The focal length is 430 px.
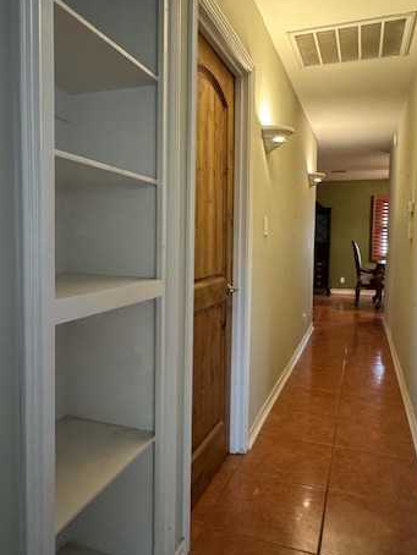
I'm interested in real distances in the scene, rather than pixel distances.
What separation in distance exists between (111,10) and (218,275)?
4.16 feet

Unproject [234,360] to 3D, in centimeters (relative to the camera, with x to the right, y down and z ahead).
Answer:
(14, 45, 241)

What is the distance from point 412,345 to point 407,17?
6.92ft

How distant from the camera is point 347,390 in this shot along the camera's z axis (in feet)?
11.5

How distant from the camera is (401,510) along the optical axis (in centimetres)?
200

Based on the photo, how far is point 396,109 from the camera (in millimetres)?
4294

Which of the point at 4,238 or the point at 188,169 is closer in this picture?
the point at 4,238

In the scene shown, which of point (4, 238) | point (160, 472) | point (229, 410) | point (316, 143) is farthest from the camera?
point (316, 143)

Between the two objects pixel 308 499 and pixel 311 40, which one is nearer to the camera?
pixel 308 499

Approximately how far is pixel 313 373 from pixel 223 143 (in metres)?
2.47

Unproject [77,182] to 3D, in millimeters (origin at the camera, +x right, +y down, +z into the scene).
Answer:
(-417, -304, 1340)

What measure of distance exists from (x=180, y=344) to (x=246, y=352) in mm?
926

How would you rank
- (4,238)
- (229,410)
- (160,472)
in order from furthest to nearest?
(229,410) → (160,472) → (4,238)

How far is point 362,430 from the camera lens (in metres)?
2.78

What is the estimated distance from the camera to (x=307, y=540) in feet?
5.84

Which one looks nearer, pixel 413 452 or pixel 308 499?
pixel 308 499

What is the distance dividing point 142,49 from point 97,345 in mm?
967

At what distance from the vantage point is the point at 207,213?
201cm

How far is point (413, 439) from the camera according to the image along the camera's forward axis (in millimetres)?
2658

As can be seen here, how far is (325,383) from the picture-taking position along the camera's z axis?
12.0 feet

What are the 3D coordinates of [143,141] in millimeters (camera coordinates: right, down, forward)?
(-207, -434, 1335)

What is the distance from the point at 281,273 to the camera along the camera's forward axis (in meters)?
3.54

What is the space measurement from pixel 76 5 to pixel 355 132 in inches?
181
